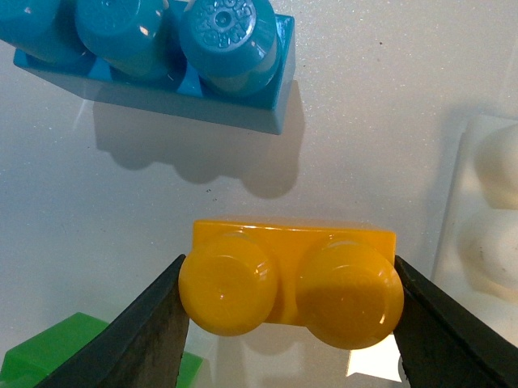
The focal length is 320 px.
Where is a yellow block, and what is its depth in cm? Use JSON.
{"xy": [291, 243], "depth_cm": 9.5}
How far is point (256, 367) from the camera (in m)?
0.142
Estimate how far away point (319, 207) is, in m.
0.141
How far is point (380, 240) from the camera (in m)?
0.094
